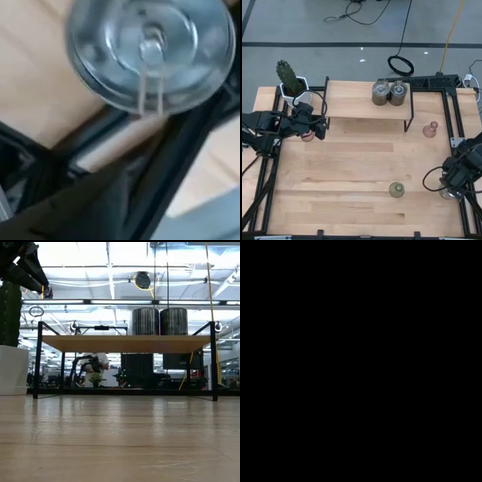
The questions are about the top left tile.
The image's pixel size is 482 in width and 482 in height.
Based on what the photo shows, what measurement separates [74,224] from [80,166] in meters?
0.272

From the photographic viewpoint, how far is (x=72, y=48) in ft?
0.486

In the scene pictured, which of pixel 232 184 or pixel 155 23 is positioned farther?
pixel 232 184

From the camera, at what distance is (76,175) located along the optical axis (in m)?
0.340

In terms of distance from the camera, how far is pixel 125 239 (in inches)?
6.77

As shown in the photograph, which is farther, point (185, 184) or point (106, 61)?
point (185, 184)

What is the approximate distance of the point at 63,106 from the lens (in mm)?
294

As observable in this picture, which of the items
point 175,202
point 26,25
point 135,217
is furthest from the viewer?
point 175,202

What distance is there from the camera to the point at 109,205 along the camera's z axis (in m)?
0.088

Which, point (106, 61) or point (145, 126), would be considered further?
point (145, 126)

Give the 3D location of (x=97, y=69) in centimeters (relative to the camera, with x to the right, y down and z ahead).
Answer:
(-1.0, -2.4, 15.5)

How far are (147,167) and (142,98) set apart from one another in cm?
4.5

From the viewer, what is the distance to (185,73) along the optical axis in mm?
150

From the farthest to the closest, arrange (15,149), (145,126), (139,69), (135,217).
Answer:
(15,149) > (145,126) > (135,217) > (139,69)

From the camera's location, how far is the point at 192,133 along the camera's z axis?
0.175m

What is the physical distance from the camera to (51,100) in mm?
291

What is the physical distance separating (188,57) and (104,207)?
87 millimetres

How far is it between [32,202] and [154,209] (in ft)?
0.516

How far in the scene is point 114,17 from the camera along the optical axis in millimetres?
138

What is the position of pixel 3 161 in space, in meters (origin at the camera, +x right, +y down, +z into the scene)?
(-0.114, 0.042, 0.352)

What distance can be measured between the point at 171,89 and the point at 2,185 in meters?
0.257

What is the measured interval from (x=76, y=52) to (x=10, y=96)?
0.162 meters

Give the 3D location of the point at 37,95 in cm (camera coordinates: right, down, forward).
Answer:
(-6.7, -2.1, 28.9)
